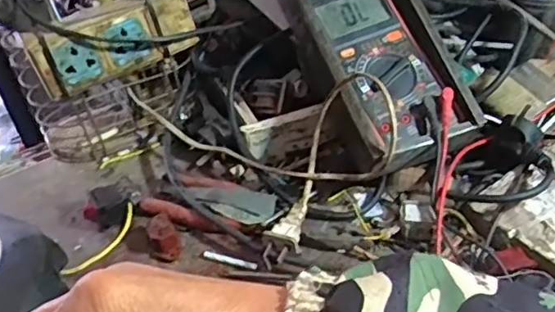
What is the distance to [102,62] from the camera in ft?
1.74

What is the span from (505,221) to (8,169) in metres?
0.48

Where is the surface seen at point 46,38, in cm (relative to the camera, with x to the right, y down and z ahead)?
(-18.1, -9.2, 50.2)

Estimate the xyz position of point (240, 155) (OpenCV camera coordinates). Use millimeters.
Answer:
(-32, -1, 535)

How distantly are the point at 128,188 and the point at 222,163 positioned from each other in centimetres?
8.7

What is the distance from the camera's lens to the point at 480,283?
0.866 feet

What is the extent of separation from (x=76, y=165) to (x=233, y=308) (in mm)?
389

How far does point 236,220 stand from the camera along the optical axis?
1.628ft

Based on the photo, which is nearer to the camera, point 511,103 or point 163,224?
point 163,224

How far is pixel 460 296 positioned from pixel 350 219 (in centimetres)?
23.4

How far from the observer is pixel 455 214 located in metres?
0.48

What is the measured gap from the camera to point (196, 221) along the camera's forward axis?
1.649 feet

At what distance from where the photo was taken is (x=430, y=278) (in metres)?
0.26

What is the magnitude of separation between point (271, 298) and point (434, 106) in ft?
0.93

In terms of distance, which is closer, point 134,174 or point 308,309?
point 308,309

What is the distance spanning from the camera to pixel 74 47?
515 mm

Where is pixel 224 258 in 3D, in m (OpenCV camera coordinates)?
(-0.041, 0.081, 0.480)

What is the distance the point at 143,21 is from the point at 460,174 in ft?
1.01

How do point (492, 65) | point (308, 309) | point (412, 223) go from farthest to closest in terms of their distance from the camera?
point (492, 65) → point (412, 223) → point (308, 309)

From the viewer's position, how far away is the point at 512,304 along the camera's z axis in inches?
10.04

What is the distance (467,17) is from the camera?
2.194ft

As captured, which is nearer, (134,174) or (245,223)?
(245,223)

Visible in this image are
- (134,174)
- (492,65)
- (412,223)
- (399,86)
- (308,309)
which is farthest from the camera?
(492,65)
